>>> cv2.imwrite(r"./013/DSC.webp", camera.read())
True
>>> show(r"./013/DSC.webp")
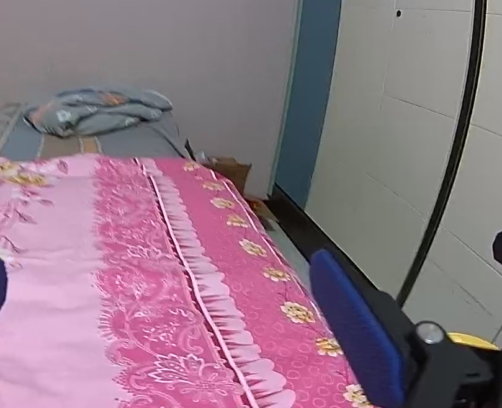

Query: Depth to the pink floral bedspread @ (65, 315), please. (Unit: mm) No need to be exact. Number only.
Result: 408
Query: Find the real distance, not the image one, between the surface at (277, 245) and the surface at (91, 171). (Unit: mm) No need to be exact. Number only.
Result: 1207
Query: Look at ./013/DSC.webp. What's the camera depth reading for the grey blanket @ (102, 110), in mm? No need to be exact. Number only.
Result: 1256
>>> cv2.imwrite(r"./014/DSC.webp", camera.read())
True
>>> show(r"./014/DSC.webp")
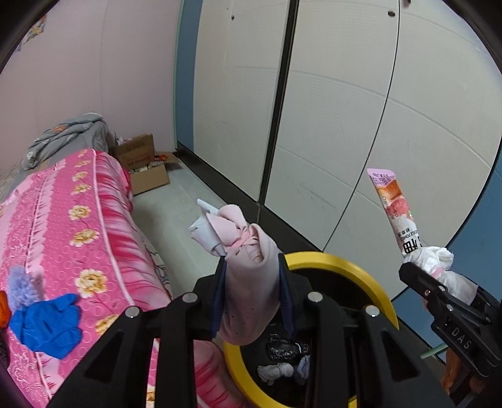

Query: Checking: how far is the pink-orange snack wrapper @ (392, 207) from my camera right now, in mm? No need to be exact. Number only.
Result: 159
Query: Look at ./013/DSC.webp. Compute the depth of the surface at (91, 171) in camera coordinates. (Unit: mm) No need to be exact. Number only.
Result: 823
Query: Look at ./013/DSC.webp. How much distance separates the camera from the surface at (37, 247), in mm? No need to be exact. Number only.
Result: 512
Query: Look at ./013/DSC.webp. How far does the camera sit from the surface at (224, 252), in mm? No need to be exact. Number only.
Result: 632
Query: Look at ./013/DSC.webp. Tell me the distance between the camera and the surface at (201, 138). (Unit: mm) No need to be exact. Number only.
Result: 1905
